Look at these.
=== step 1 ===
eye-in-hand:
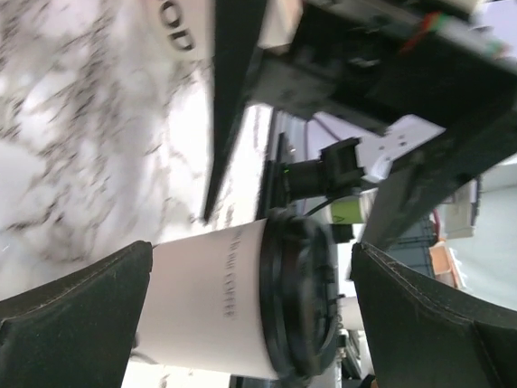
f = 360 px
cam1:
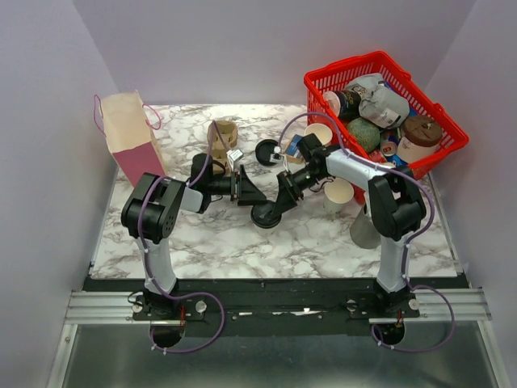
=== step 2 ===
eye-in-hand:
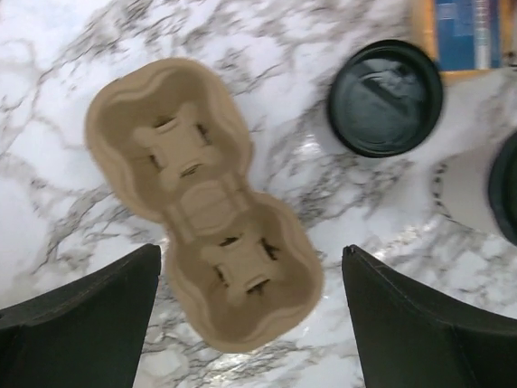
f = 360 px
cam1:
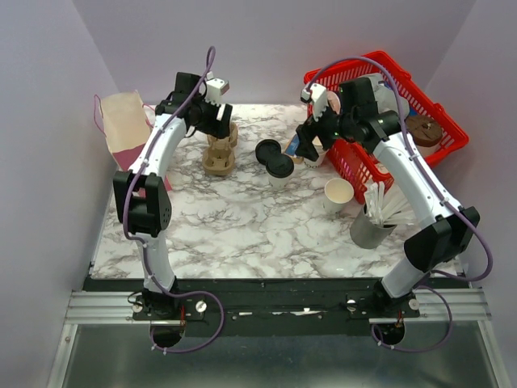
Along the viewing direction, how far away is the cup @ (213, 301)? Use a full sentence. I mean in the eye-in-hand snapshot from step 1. The cup @ (213, 301) is at a depth of 15 centimetres.
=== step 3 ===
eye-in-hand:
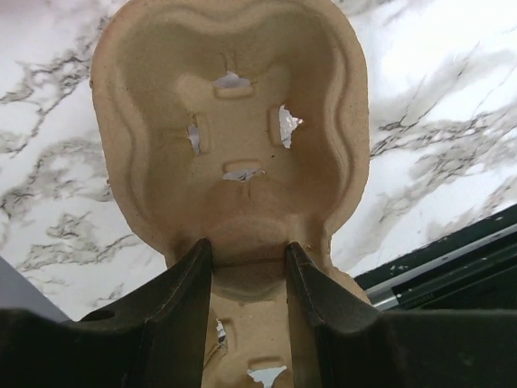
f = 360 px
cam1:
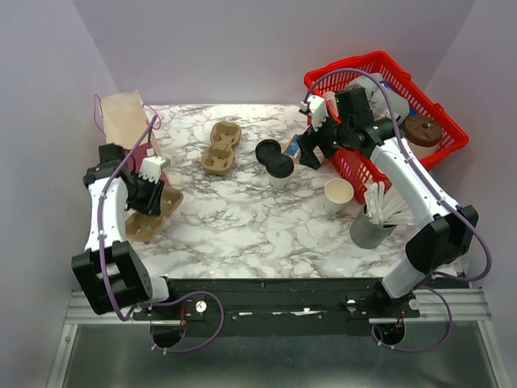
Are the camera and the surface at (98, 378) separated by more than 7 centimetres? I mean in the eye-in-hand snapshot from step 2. Yes.
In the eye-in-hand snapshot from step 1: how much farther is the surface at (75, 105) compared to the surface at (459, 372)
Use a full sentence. Subtracting the depth of the surface at (459, 372) from that of the surface at (75, 105) gives 14 centimetres.
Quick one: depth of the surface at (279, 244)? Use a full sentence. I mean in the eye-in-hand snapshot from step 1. Along the camera's viewing axis, the surface at (279, 244) is 16 centimetres out.
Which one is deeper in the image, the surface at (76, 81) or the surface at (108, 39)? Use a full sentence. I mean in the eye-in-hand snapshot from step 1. Comparing the surface at (76, 81) and the surface at (108, 39), the more distant object is the surface at (108, 39).
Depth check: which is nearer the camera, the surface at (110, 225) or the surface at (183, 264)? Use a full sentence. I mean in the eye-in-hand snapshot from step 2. Of the surface at (110, 225) and the surface at (183, 264), the shallower in depth is the surface at (183, 264).
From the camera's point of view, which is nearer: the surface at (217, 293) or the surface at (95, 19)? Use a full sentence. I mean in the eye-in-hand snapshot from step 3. Measured from the camera, the closer of the surface at (217, 293) and the surface at (95, 19) is the surface at (217, 293).
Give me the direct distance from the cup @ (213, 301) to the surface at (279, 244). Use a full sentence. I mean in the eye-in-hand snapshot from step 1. Going straight from the cup @ (213, 301) to the surface at (279, 244) covers 4 centimetres.
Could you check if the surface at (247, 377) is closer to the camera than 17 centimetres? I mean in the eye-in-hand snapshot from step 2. No.
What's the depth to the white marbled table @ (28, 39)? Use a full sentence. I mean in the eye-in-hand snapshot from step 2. The white marbled table @ (28, 39) appears at a camera distance of 31 centimetres.
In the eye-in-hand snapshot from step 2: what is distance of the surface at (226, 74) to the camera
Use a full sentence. The distance from the camera to the surface at (226, 74) is 32 centimetres.
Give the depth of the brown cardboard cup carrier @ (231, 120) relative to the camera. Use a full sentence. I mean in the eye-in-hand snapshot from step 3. Relative to the camera, the brown cardboard cup carrier @ (231, 120) sits at a depth of 18 centimetres.
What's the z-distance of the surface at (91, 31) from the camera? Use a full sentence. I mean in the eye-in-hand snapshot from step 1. The estimated depth of the surface at (91, 31) from the camera is 23 centimetres.
